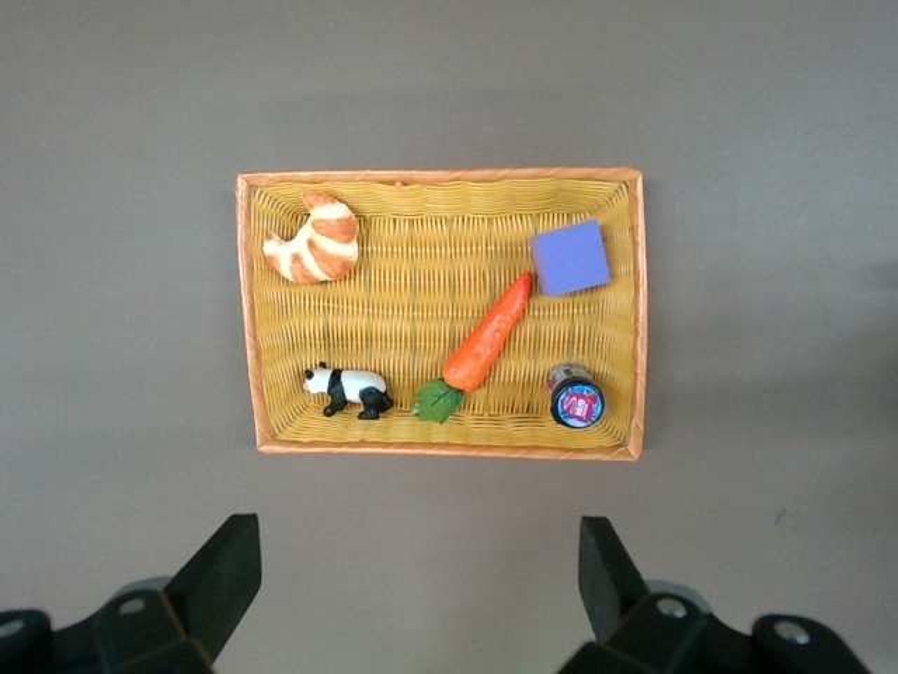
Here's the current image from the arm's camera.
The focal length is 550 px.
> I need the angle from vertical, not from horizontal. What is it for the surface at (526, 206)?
29 deg
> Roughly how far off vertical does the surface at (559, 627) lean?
90 deg
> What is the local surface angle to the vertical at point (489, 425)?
25 deg
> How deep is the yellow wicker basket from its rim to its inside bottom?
65 mm
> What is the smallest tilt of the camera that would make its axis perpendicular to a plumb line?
83 deg
